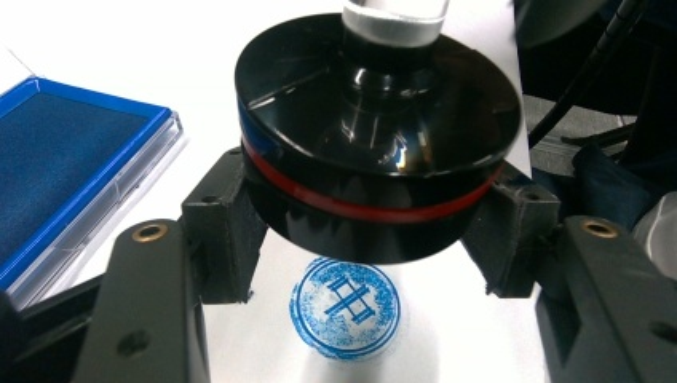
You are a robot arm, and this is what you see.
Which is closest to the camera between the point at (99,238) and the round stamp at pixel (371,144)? the round stamp at pixel (371,144)
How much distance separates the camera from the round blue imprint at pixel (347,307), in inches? 5.4 inches
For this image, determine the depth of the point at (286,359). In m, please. 0.123 metres
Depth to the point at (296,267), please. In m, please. 0.146 metres
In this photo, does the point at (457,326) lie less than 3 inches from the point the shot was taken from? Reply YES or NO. NO
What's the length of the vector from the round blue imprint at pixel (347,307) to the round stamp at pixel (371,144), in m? 0.094 metres
